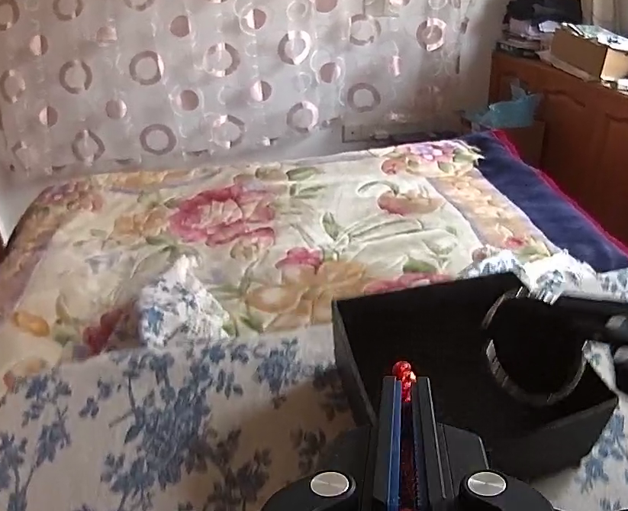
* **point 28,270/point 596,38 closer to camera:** point 28,270
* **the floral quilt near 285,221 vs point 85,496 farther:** the floral quilt near 285,221
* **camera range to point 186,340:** 70.7 cm
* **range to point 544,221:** 104.2 cm
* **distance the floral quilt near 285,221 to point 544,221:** 62.6 cm
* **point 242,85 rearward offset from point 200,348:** 160.6 cm
